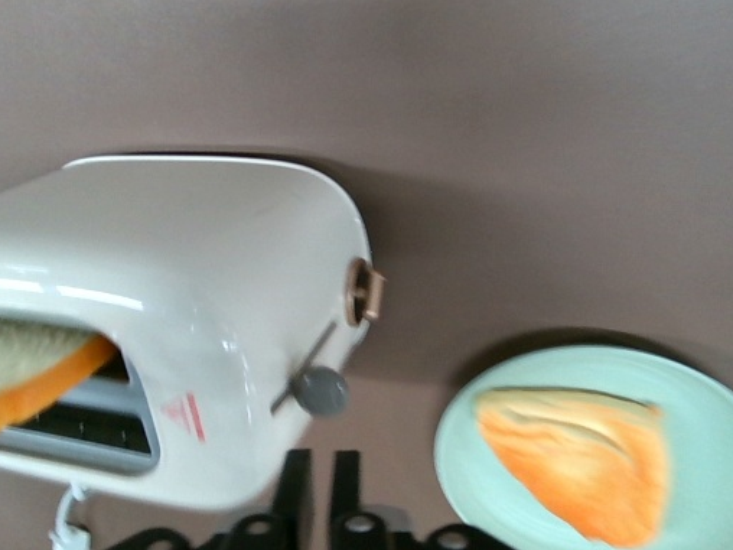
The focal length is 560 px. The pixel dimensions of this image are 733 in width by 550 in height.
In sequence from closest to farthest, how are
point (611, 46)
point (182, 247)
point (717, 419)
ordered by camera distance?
point (182, 247) → point (611, 46) → point (717, 419)

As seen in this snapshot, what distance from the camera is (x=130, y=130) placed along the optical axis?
363mm

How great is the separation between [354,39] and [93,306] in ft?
0.632

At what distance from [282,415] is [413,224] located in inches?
6.12

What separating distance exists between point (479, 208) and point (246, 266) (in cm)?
15.3

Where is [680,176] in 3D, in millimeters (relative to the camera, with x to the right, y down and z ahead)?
(162, -51, 286)

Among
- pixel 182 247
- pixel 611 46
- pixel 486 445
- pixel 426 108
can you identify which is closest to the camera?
pixel 182 247

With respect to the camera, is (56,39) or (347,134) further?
(56,39)

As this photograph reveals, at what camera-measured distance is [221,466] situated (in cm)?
23.3

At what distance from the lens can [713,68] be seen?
0.262 m

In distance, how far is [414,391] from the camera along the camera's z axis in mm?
393

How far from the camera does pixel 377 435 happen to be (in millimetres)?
420

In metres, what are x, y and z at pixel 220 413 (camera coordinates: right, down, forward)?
(-0.058, 0.055, 0.219)

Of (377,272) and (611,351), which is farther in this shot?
(377,272)

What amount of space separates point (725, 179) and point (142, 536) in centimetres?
30.2

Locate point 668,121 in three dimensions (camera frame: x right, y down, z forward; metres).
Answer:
(0.151, -0.076, 0.277)

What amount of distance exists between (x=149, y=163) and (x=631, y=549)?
0.412 m

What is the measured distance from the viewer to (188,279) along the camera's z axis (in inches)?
8.38

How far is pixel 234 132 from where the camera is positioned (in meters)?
0.344

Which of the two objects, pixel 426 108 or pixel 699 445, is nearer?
pixel 426 108

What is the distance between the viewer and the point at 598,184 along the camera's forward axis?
0.299 meters

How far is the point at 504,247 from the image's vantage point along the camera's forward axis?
32.9cm

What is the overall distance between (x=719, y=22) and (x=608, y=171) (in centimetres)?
8.0
